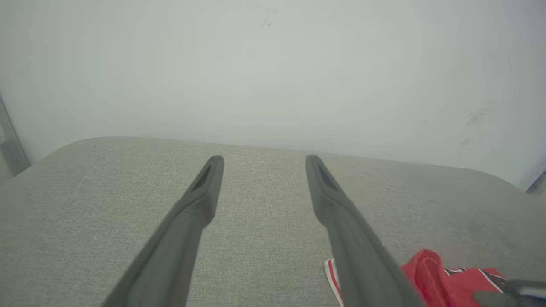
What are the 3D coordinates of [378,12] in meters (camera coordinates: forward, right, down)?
(0.516, 0.270, -0.333)

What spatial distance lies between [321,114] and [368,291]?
611mm

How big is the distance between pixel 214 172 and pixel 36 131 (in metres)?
0.880

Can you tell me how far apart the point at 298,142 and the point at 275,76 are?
0.219 m

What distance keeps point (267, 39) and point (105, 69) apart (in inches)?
17.04

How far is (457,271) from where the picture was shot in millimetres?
234

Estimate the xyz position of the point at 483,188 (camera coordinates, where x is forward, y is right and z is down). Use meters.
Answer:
(0.452, 0.482, 0.099)

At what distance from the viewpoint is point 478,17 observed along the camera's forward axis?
529 millimetres

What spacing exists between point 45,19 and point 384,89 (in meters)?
0.903

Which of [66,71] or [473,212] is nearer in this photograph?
[473,212]

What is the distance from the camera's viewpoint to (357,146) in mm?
697

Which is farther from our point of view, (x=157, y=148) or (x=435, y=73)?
(x=435, y=73)

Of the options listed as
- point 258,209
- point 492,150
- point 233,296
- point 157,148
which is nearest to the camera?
point 233,296

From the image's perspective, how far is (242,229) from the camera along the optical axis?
26.9cm

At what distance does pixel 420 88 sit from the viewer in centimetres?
61.3

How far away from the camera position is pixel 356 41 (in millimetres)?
543

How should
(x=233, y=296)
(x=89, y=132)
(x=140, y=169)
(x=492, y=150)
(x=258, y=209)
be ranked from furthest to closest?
(x=492, y=150) > (x=89, y=132) > (x=140, y=169) > (x=258, y=209) > (x=233, y=296)

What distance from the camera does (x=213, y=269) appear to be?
22.1cm

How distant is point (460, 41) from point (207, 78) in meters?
0.705

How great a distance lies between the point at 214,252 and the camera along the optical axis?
237 mm

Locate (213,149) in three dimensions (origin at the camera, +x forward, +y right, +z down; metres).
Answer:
(0.448, -0.123, 0.010)

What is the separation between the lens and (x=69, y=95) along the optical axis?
0.568 meters
